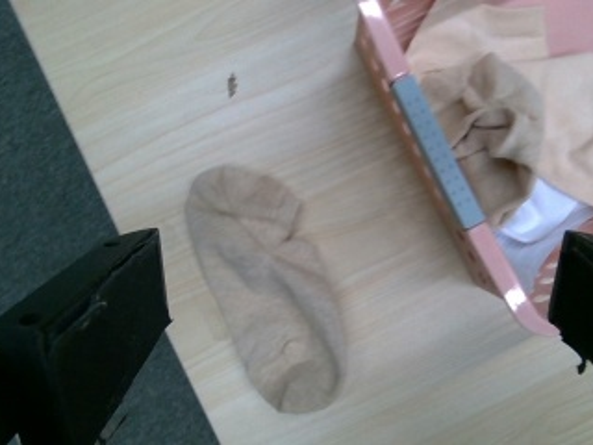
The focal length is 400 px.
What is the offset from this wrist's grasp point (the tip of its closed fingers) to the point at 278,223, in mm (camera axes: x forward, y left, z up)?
(161, 28, 6)

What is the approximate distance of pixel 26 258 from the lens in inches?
36.24

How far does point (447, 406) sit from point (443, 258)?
0.10m

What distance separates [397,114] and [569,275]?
0.609 ft

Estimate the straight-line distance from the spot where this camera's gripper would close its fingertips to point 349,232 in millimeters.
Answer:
162

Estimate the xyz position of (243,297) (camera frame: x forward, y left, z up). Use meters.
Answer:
(0.274, 0.035, -0.051)

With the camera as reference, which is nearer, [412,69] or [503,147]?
[503,147]

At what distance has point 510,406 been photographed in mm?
269

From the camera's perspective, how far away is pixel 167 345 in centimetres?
91.3

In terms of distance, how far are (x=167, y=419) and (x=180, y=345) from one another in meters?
0.77

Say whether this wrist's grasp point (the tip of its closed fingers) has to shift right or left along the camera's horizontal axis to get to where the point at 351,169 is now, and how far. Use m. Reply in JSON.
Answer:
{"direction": "right", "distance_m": 0.021}

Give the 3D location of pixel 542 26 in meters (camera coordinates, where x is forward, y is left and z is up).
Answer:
(0.260, -0.166, 0.132)

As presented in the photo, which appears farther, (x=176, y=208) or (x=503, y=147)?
(x=176, y=208)

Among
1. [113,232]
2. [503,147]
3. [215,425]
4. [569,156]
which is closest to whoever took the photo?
[503,147]

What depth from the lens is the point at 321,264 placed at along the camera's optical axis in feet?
0.90

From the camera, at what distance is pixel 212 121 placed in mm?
275

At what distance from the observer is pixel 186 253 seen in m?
0.28

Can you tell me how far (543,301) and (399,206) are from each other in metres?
0.10

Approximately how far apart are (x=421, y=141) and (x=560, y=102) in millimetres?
130

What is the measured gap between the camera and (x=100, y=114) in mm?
278

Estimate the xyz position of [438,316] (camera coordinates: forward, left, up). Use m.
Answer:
(0.270, -0.098, -0.064)

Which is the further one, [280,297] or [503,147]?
[280,297]

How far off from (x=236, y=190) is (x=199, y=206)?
28 mm

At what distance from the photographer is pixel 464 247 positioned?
0.25 m

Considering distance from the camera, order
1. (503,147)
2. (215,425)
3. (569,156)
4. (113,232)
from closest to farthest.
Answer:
(503,147)
(569,156)
(215,425)
(113,232)

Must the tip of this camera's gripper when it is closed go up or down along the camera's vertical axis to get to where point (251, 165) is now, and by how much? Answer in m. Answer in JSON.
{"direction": "up", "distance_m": 0.045}

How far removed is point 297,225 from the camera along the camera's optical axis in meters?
0.27
